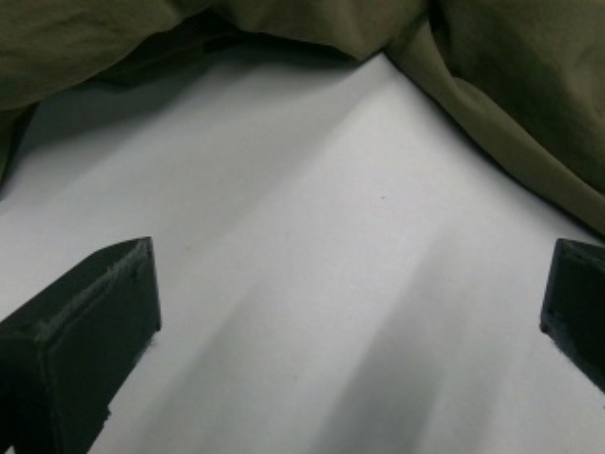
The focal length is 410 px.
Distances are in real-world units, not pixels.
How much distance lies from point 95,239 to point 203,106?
71mm

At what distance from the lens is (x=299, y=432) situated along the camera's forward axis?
113 mm

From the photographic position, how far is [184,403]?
11.3cm

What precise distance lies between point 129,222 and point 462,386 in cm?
12.0

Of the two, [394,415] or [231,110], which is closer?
[394,415]

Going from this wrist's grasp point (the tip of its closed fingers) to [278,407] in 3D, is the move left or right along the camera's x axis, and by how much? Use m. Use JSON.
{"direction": "left", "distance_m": 0.019}

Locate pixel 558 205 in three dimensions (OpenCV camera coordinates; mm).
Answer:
(108, -9, 169)

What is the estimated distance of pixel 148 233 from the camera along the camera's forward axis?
0.139 meters

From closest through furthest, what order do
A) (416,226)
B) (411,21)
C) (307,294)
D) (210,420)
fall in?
(210,420) < (307,294) < (416,226) < (411,21)

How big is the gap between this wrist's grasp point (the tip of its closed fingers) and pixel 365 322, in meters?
0.031

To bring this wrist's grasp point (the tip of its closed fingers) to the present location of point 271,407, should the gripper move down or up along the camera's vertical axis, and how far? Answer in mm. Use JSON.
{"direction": "down", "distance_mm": 43}

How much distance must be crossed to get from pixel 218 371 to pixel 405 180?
0.333 ft

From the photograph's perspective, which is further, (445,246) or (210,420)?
(445,246)

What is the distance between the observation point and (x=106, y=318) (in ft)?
0.224

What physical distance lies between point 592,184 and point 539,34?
0.229ft

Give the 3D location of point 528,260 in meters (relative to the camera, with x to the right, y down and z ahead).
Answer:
(0.086, 0.013, 0.154)

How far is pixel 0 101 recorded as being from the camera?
12.4 cm

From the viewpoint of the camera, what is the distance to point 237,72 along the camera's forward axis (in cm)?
18.6

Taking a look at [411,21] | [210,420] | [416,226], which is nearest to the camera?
[210,420]

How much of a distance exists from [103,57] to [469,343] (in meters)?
0.148

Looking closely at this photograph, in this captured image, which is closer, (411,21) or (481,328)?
(481,328)

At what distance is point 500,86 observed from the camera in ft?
0.628

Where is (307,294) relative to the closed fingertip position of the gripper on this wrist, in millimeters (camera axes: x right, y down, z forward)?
(-11, 14, 22)

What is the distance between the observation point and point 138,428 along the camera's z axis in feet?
0.357

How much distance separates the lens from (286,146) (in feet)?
0.550

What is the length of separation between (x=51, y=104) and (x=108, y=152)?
3.4cm

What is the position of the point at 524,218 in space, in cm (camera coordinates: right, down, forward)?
(9.1, -0.3, 16.4)
